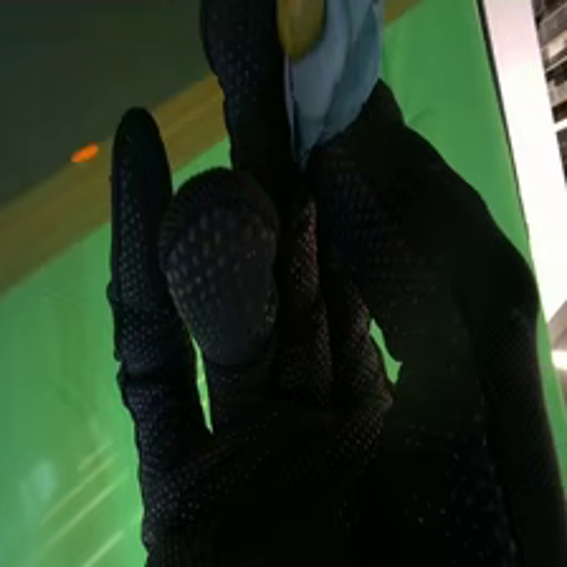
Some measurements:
How far is the spot at pixel (x=211, y=484) from me, looking through this camera in centimetres? Format: JSON
Answer: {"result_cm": 8.4}
Tell me the distance from the viewpoint to the spot at pixel (x=469, y=165). Measure in centimetres. Format: JSON
Answer: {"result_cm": 83.8}
How distant is the spot at pixel (x=211, y=484) from the spot at pixel (x=469, y=165) in centimetres? Format: JSON
Answer: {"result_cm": 96.8}
